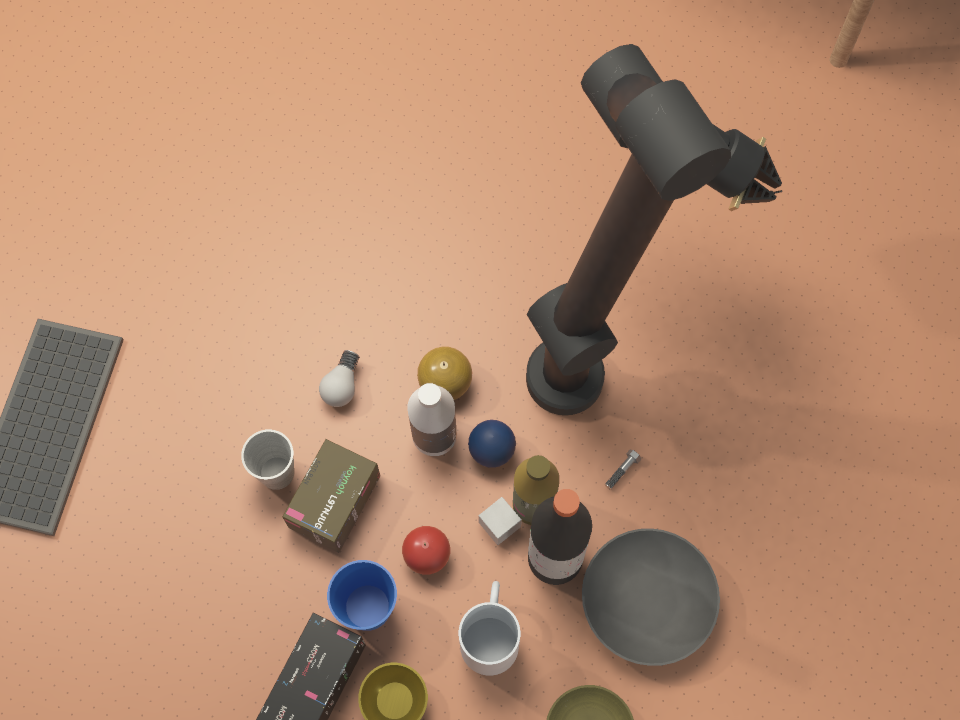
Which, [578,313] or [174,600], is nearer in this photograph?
[578,313]

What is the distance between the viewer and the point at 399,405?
1973 millimetres

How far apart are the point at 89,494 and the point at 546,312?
2.291 ft

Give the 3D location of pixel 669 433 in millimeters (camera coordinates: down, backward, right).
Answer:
(104, -1955, 269)

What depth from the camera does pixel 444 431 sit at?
185.5cm

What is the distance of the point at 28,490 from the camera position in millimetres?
1914

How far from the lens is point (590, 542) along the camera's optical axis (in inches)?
74.81

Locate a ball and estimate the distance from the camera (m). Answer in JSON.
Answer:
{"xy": [492, 443], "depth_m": 1.883}

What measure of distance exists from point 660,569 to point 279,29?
3.419 feet

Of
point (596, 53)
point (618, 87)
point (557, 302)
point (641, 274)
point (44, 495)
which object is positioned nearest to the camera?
point (618, 87)

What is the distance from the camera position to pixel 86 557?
74.71 inches

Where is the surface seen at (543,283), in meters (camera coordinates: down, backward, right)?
(-0.113, -2.039, 0.094)

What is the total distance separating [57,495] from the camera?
191.2 centimetres

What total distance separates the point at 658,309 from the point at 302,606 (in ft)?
2.187

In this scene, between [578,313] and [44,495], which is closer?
[578,313]

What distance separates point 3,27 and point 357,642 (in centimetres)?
116.2

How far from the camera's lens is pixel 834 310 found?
2.020 metres

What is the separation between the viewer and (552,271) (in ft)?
6.711
